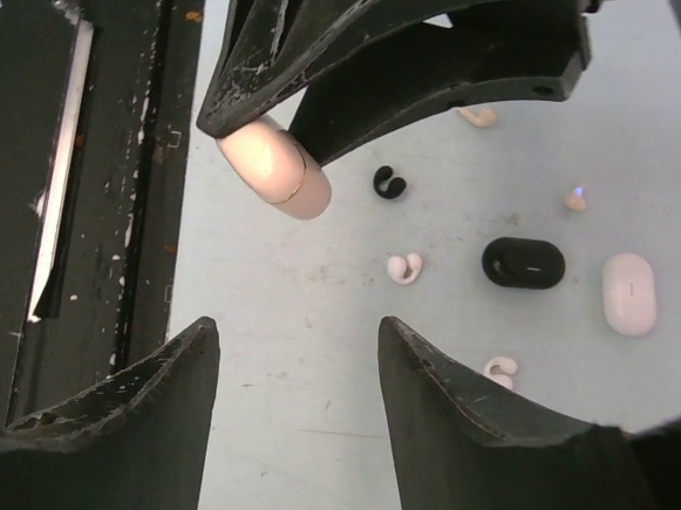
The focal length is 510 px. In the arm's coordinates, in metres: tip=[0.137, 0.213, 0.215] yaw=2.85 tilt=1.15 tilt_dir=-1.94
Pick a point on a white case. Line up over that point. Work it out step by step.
White case: at (631, 293)
Where the gripper would land: (249, 370)
Error right in the image ≈ 0.294 m
Error up in the image ≈ 0.057 m
Image right, in the arm's axes = (cos(yaw), sin(yaw)) = (cos(2.85), sin(2.85)) = (-0.958, 0.287)
Image up, in the arm's axes = (-sin(yaw), cos(yaw)) = (-0.287, -0.958)
Move = error right · image right + error up · image up = 0.294 · (-0.958, 0.287) + 0.057 · (-0.287, -0.958) = (-0.298, 0.030) m
New position = tip + move = (0.137, 0.213) + (-0.298, 0.030) = (-0.161, 0.243) m
Distance to move = √((-0.298)² + 0.030²) = 0.300 m
Already lined up (within 0.02 m)? 0.300 ≥ 0.02, so no
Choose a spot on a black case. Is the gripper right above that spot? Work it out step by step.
Black case: at (523, 263)
Where the gripper would land: (249, 370)
Error right in the image ≈ 0.203 m
Error up in the image ≈ 0.078 m
Image right, in the arm's axes = (cos(yaw), sin(yaw)) = (cos(2.85), sin(2.85)) = (-0.958, 0.287)
Image up, in the arm's axes = (-sin(yaw), cos(yaw)) = (-0.287, -0.958)
Move = error right · image right + error up · image up = 0.203 · (-0.958, 0.287) + 0.078 · (-0.287, -0.958) = (-0.217, -0.016) m
New position = tip + move = (0.137, 0.213) + (-0.217, -0.016) = (-0.080, 0.197) m
Distance to move = √((-0.217)² + (-0.016)²) = 0.218 m
Lined up (within 0.02 m)? 0.218 ≥ 0.02, so no
